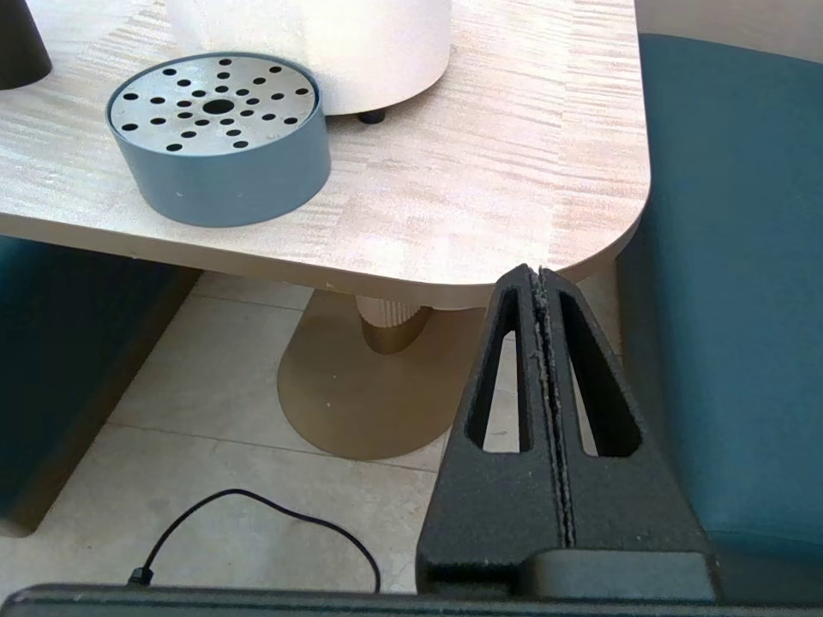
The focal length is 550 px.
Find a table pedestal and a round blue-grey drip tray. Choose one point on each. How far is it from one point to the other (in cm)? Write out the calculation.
Table pedestal: pixel (368, 401), depth ≈ 109.3 cm
Round blue-grey drip tray: pixel (216, 118), depth ≈ 31.6 cm
Gap across the image ≈ 30.1 cm
Depth gap = 109.3 − 31.6 = 77.7 cm
Distance = √(gap across the image² + depth gap²) = √(30.1² + 77.7²) = 83.3 cm
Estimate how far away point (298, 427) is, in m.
1.047
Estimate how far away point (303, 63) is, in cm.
36.7
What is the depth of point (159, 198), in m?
0.308
